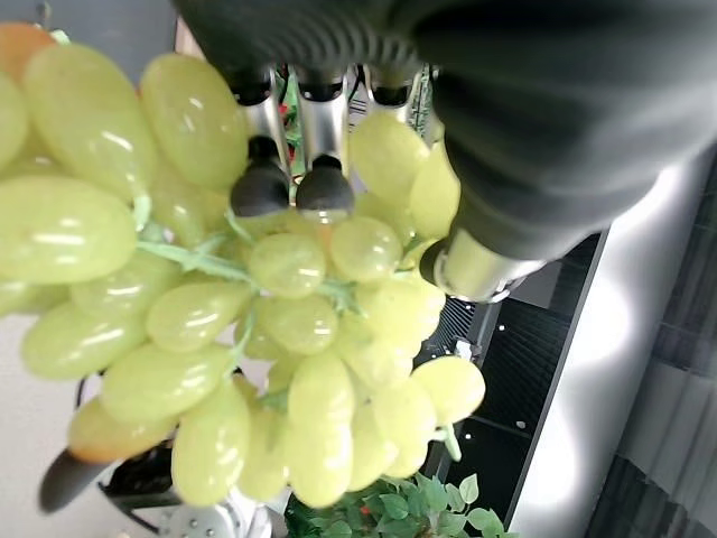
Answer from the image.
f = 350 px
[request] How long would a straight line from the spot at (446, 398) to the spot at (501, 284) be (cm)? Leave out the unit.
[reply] 6.8
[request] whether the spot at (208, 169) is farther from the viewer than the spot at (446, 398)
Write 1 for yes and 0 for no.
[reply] 0
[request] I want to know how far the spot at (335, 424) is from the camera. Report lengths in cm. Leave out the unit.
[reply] 10.8
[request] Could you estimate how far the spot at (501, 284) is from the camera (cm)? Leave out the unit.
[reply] 9.3
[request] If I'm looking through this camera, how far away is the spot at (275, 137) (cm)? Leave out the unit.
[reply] 10.9
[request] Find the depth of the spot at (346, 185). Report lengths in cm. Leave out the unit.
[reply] 11.2
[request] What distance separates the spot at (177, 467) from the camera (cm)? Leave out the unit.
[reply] 11.0
